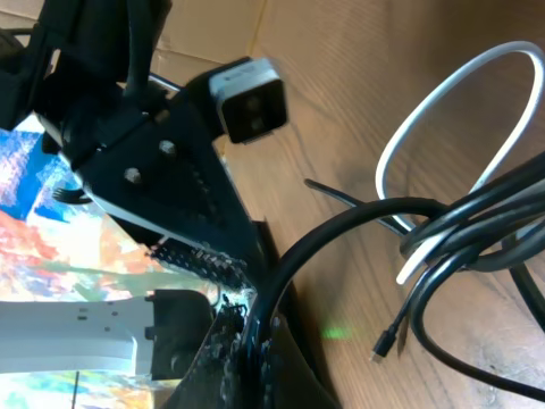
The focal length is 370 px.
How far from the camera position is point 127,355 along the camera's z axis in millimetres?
327

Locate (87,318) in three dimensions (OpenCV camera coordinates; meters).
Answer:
(-0.174, 0.108, 0.332)

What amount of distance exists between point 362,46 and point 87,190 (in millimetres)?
322

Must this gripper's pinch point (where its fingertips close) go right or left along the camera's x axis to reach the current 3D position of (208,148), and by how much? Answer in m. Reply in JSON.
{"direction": "left", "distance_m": 0.021}

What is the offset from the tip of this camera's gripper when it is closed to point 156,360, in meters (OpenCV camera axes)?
(-0.100, 0.112, 0.241)

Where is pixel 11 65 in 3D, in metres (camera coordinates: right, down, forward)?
(-0.149, -0.080, 0.196)

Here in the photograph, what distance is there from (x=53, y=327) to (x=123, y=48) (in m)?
0.251

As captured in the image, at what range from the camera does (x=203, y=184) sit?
0.165 m

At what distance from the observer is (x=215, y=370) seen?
6.2 centimetres

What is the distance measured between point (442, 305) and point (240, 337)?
22.2cm

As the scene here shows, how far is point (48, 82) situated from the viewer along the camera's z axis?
0.214 metres

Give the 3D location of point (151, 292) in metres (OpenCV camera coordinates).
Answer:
(-0.132, 0.096, 0.391)

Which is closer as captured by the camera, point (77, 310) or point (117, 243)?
point (77, 310)

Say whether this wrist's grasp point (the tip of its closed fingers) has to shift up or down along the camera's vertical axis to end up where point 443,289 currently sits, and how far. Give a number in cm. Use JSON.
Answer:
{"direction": "down", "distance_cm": 2.2}

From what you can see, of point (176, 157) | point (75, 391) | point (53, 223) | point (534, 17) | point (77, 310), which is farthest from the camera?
point (75, 391)

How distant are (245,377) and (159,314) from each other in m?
0.328

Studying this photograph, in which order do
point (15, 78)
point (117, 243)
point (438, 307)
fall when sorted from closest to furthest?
1. point (15, 78)
2. point (438, 307)
3. point (117, 243)

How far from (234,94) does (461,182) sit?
0.530 feet

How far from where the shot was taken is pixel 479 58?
0.243 m

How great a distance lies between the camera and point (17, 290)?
3.460 feet

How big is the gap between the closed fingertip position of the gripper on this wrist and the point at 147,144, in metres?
0.108

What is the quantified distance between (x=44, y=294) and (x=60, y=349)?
95.8 centimetres

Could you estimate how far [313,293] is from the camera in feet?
1.362

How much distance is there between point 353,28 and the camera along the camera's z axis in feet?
1.310

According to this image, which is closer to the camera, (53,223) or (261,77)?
(261,77)

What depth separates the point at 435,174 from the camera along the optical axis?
0.275 m

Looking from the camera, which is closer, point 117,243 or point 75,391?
point 117,243
